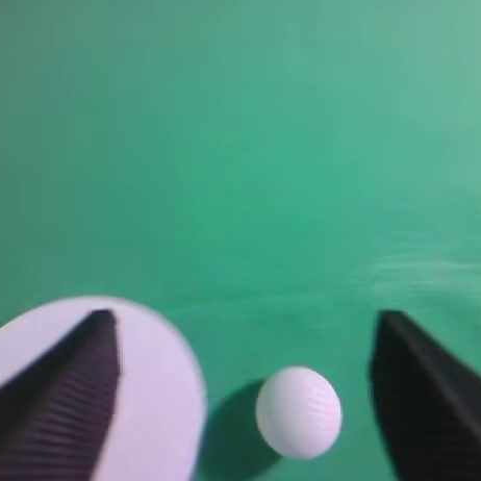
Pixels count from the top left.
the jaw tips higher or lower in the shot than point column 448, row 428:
higher
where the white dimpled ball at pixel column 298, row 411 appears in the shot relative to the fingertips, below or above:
below
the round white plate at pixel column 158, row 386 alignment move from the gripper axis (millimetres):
left 43, down 94
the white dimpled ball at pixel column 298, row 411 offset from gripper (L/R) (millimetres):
right 23
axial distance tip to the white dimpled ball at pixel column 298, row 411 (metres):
0.084
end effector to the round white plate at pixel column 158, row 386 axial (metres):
0.101
